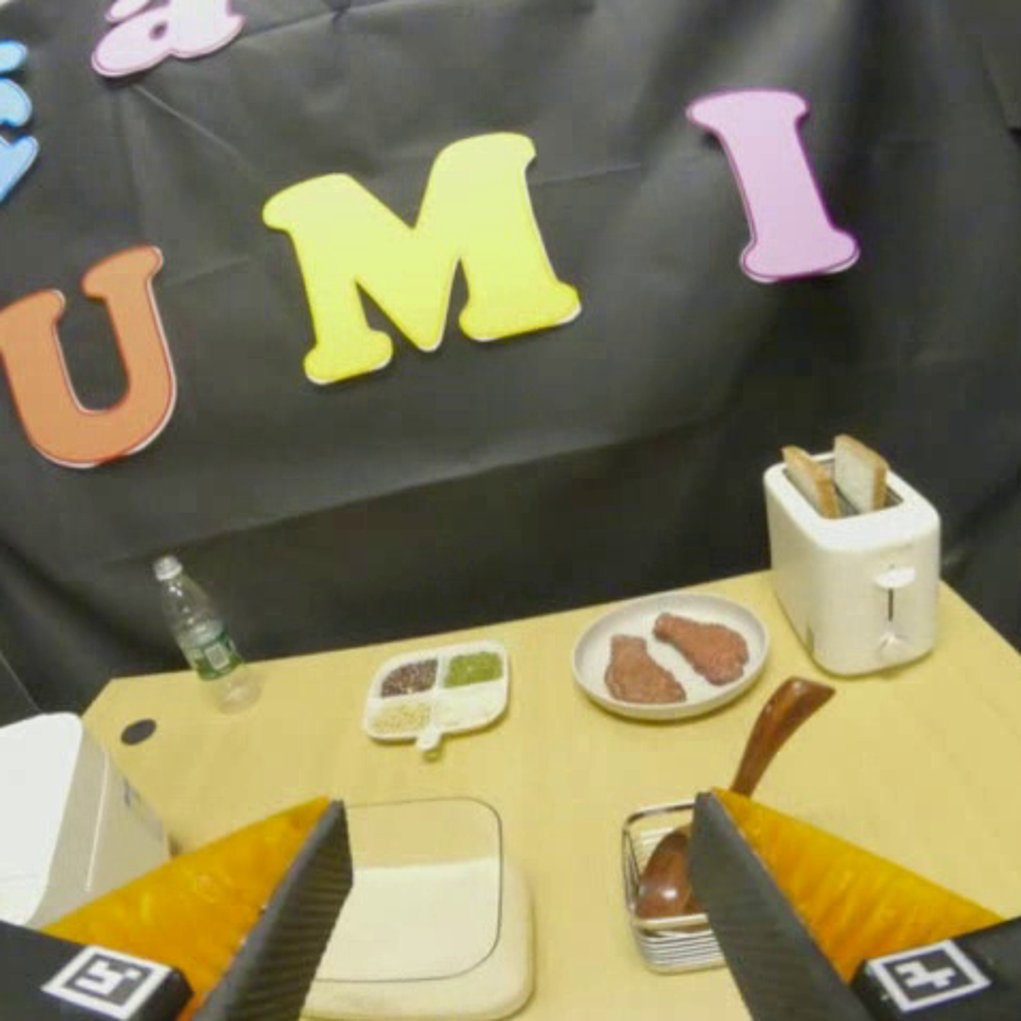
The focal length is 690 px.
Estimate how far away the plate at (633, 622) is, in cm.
71.9
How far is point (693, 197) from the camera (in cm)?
75.7
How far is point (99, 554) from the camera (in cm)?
89.9
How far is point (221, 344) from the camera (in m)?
0.82
